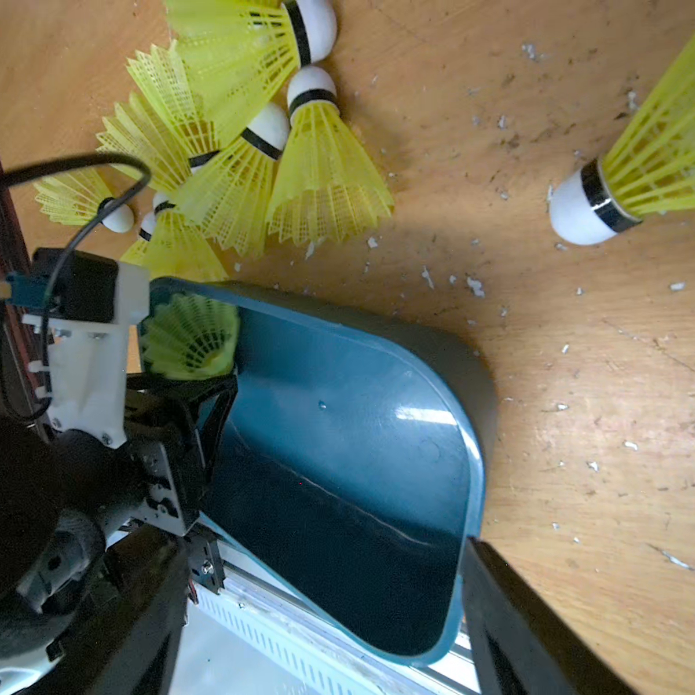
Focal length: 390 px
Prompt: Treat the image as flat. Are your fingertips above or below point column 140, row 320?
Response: The fingertips appear below point column 140, row 320 in the image.

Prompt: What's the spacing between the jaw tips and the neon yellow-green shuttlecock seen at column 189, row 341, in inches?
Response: It's 8.1 in.

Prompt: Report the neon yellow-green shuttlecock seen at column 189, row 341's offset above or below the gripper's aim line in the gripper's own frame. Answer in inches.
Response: The gripper should go 1.3 in down.

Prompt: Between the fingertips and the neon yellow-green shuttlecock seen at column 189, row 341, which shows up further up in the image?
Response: The neon yellow-green shuttlecock seen at column 189, row 341 is further up in the image.

